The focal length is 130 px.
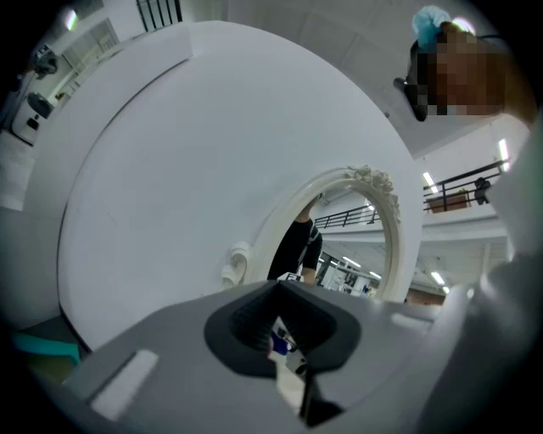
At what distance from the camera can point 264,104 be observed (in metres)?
0.35

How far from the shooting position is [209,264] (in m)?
0.28

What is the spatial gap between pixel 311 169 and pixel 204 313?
369 millimetres

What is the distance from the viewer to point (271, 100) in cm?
36.3

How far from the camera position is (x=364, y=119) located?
17.99 inches

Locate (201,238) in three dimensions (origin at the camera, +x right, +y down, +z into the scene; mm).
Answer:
(-172, 51, 280)

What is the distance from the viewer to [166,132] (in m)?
0.30

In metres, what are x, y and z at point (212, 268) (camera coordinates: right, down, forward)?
(-0.146, 0.123, 0.279)

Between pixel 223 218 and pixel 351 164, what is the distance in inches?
16.57

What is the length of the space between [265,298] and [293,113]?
1.672 feet

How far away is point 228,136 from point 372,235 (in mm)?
3641

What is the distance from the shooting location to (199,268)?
0.27 meters

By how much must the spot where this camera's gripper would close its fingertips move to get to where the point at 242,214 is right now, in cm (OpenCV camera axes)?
(-8.2, -6.1, 18.9)

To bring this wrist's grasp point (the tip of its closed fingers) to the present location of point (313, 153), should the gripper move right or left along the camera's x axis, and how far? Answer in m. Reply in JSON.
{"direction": "right", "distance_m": 0.110}

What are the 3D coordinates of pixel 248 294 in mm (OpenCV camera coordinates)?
(-18, 55, 82)

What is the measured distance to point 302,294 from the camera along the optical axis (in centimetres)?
8.2

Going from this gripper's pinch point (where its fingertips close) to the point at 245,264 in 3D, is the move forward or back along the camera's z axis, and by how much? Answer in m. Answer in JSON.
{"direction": "forward", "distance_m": 0.154}

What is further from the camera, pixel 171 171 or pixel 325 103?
pixel 325 103

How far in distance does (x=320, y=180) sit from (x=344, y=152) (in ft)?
0.60

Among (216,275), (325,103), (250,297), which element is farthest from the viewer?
(325,103)

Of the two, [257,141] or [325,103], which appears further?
[325,103]

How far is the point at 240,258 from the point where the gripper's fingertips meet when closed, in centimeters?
18.0

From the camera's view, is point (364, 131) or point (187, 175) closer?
point (187, 175)

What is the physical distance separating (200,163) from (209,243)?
210mm

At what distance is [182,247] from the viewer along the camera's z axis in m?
0.27

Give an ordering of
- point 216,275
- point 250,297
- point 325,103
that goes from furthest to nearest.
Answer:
point 325,103
point 216,275
point 250,297

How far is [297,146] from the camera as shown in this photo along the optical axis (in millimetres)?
340
